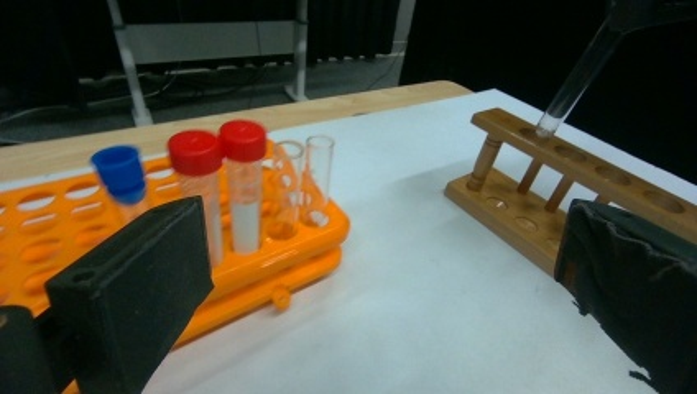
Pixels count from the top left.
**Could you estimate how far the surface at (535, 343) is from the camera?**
22.8 centimetres

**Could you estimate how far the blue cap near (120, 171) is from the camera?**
13.0 centimetres

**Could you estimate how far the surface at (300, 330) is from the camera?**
21.5 centimetres

